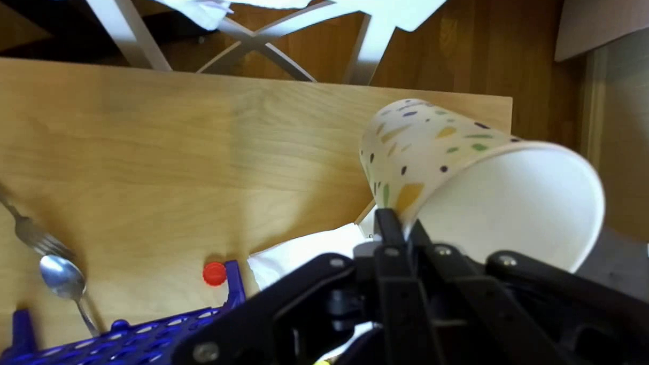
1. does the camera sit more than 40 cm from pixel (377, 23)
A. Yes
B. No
A. Yes
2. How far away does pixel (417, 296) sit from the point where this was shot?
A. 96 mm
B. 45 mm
A. 96 mm
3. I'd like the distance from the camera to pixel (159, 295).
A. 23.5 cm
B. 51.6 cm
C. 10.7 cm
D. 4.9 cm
B. 51.6 cm
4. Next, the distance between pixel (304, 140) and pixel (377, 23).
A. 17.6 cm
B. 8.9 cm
A. 17.6 cm
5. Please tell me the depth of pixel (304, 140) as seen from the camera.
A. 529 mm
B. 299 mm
A. 529 mm
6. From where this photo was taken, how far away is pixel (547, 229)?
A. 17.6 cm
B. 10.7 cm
A. 17.6 cm
